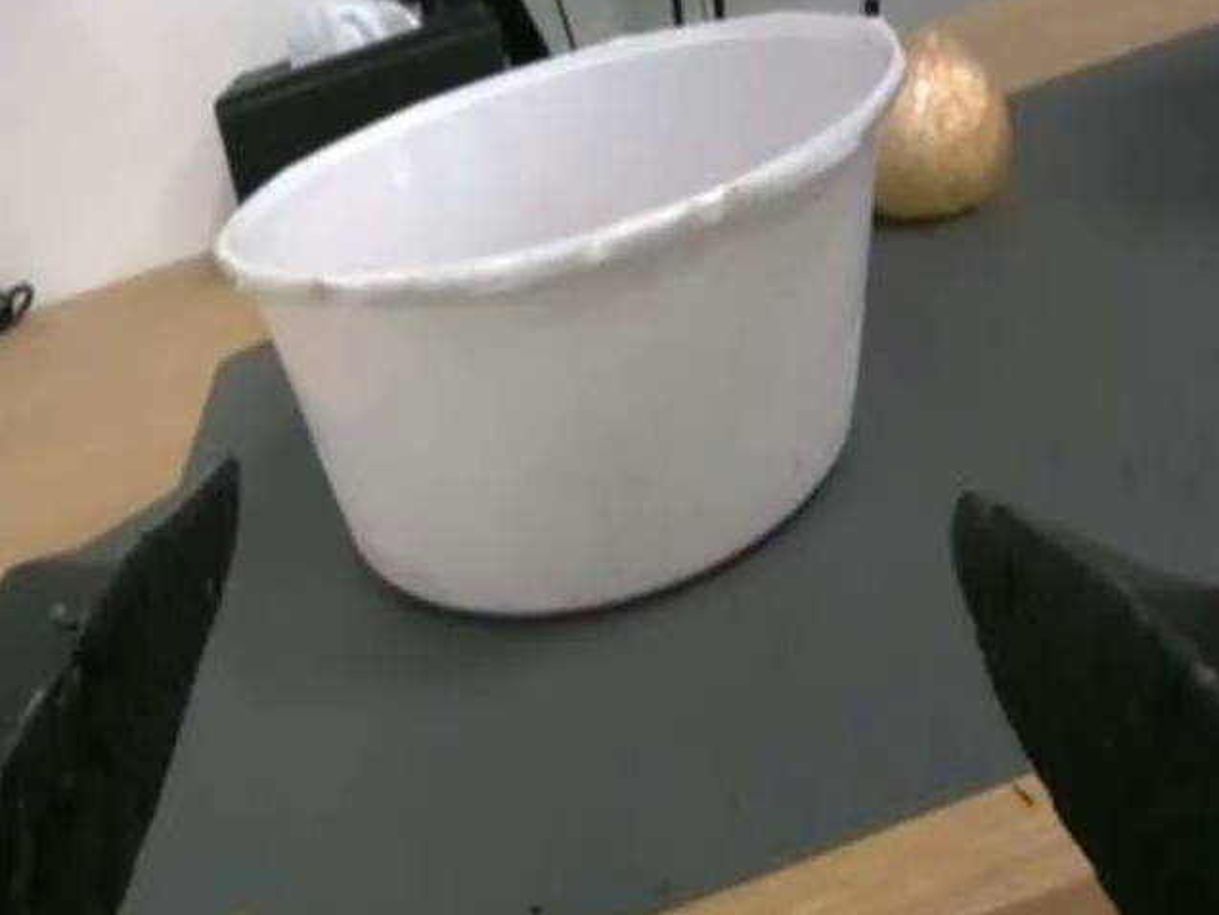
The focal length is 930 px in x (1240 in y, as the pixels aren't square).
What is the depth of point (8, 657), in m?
0.087
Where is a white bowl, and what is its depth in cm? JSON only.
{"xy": [561, 299], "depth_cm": 22.2}
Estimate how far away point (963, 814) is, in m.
0.198
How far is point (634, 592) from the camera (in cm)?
27.0
